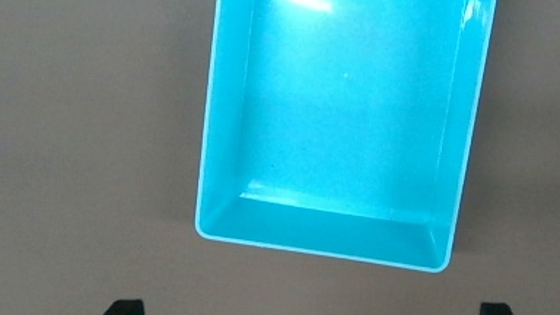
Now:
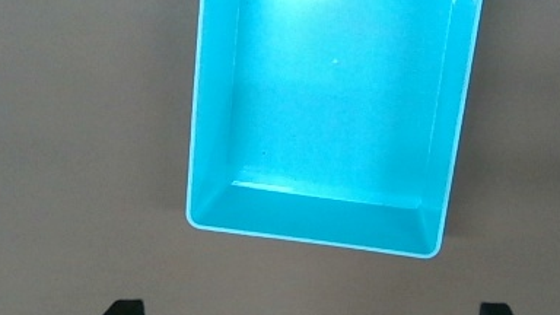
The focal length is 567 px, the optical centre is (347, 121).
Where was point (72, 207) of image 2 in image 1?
[80, 217]
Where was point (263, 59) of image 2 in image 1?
[274, 72]
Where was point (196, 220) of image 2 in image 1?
[204, 231]
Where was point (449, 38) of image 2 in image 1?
[459, 55]
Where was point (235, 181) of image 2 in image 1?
[244, 193]
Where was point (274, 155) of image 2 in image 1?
[283, 168]
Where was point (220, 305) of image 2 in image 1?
out of view
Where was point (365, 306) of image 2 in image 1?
out of view
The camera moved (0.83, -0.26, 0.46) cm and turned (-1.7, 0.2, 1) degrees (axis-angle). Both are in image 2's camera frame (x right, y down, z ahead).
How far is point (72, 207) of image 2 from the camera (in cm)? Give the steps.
Same point in image 1: (80, 217)
Lens distortion: small
Without the rotation = (80, 217) rotated by (1.7, -0.2, -1) degrees = (80, 205)
Disparity in x = 80 − 72 = 8 px, too small to triangulate
Depth ≈ 64.2 cm
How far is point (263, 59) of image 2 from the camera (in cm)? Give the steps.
Same point in image 1: (274, 72)
Lens distortion: small
Without the rotation = (274, 72) rotated by (1.7, -0.2, -1) degrees = (271, 56)
Disparity in x = 271 − 263 = 8 px, too small to triangulate
Depth ≈ 59.7 cm
